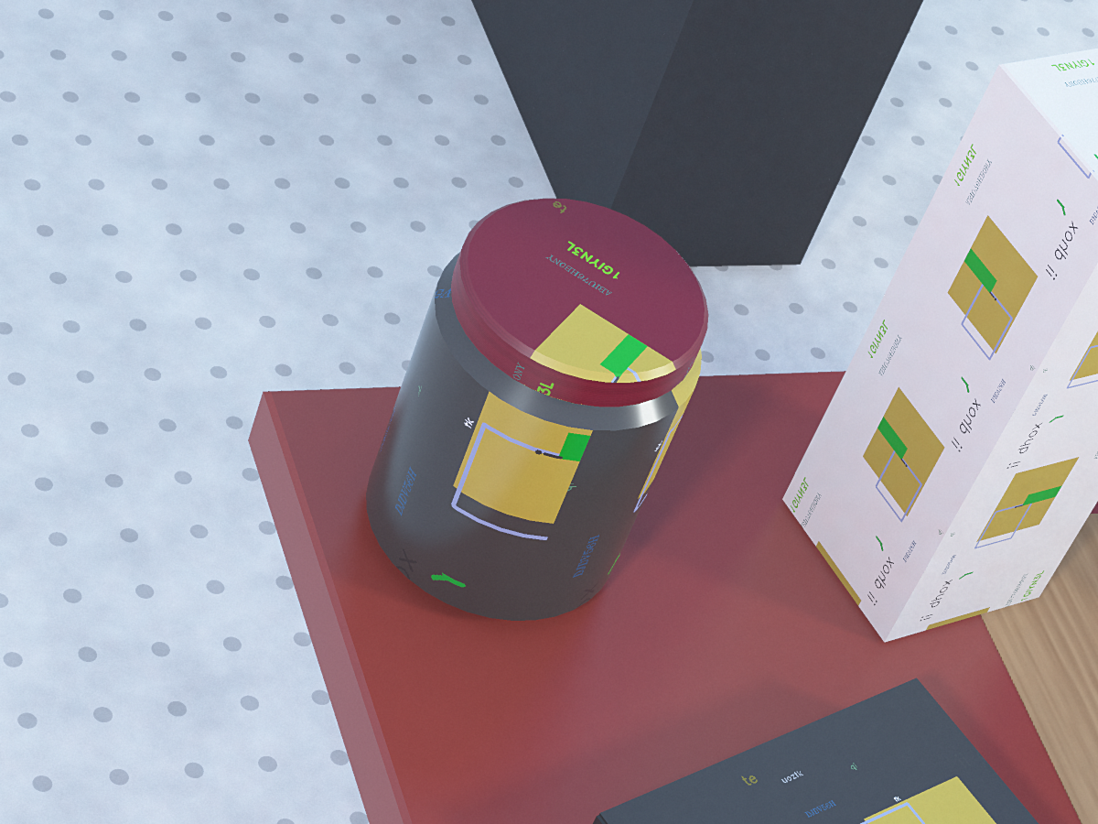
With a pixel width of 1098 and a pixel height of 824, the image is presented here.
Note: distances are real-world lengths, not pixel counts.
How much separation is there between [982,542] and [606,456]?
0.15 m

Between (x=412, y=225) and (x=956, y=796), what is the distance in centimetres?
123.2

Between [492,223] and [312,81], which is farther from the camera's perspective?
[312,81]

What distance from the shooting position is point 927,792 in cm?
96.3

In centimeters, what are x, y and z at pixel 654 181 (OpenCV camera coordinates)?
(7.5, -16.3, 211.3)

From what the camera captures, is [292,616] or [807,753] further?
[292,616]

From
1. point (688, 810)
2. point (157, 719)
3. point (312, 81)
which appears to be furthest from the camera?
point (312, 81)

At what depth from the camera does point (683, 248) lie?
217.7 cm

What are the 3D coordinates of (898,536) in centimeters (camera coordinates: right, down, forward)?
(12.0, 4.3, 101.7)

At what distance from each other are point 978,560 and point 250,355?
41.35 inches

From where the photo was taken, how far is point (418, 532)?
97.4cm

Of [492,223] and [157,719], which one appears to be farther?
[157,719]

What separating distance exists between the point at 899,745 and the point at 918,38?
62.22 inches

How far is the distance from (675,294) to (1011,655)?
20.2 centimetres

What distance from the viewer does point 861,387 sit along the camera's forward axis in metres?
1.02

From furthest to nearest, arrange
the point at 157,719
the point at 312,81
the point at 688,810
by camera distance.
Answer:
the point at 312,81
the point at 157,719
the point at 688,810

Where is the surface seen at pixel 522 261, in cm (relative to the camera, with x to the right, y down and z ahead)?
(-0.8, -4.7, 93.8)

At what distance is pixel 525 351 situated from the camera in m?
0.91

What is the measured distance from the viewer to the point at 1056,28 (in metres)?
2.55

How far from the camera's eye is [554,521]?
95.3cm

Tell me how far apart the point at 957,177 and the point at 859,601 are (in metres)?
0.17

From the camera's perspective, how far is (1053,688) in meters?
1.04

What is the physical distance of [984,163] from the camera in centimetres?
94.4
